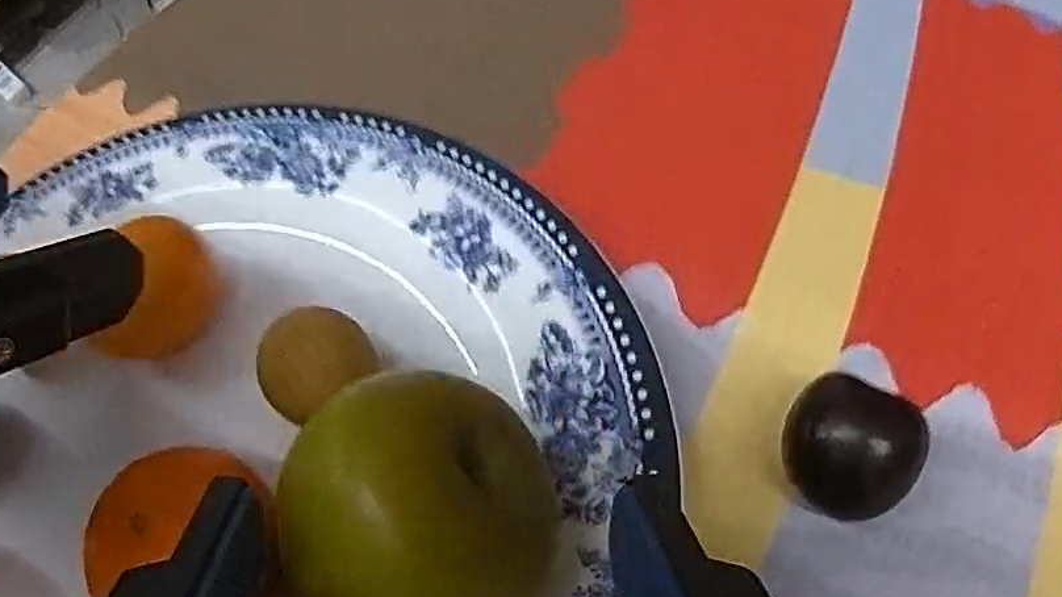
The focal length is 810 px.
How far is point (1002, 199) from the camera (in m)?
0.186
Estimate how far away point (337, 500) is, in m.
0.117
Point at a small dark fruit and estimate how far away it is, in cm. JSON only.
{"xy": [852, 441], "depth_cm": 13.5}
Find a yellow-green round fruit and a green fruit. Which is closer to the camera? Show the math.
Yellow-green round fruit: at (310, 353), depth: about 16.2 cm
Green fruit: at (421, 512), depth: about 11.5 cm
Depths: 11.5 < 16.2
Answer: green fruit
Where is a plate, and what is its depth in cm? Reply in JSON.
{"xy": [384, 221], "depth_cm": 20.1}
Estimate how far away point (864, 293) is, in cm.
17.7
